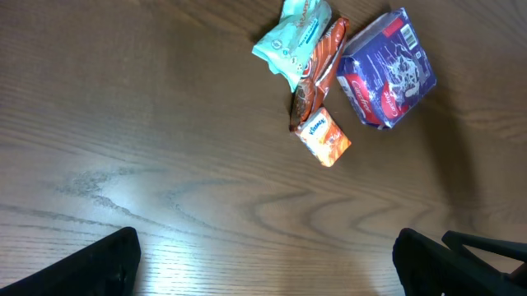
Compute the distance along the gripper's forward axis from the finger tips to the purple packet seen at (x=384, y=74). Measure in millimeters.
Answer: 302
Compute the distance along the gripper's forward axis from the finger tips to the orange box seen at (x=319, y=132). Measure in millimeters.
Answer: 273
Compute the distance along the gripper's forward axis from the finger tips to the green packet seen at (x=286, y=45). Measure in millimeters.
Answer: 283
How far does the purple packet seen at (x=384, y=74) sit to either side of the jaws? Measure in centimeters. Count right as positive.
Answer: 16.4
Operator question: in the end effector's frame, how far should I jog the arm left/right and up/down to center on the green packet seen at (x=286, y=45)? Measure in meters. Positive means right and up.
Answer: [0.026, 0.041]
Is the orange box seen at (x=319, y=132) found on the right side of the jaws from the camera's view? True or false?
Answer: True.
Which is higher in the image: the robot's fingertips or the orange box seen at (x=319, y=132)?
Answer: The orange box seen at (x=319, y=132).
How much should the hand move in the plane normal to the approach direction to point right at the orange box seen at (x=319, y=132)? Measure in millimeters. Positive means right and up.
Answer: [74, -71]
